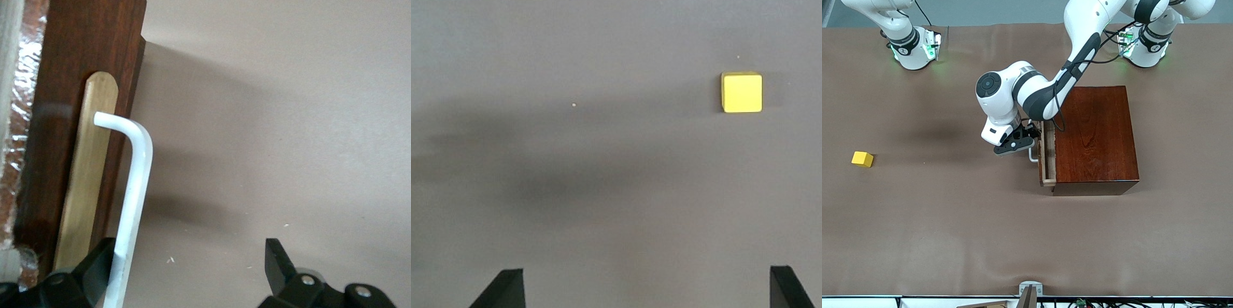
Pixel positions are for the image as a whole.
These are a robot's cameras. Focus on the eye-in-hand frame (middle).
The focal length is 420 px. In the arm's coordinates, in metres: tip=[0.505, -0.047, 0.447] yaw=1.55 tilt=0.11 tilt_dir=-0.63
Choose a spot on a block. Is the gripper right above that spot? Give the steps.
Block: pixel (742, 91)
Where the gripper would land: (684, 100)
Gap right in the image ≈ 0.079 m
Gap up in the image ≈ 0.018 m
Image right, in the arm's axes = (cos(yaw), sin(yaw)) = (cos(1.55), sin(1.55)) = (0.021, 1.000)
Image up, in the arm's axes = (-sin(yaw), cos(yaw)) = (-1.000, 0.021)
Move = gap right · image right + gap up · image up = 0.079 · (0.021, 1.000) + 0.018 · (-1.000, 0.021) = (-0.016, 0.079) m
Goal = tip + move = (0.505, -0.047) + (-0.016, 0.079) = (0.489, 0.032) m
Distance to move = √((-0.016)² + 0.079²) = 0.081 m
Lined up (within 0.02 m)? 0.081 ≥ 0.02, so no
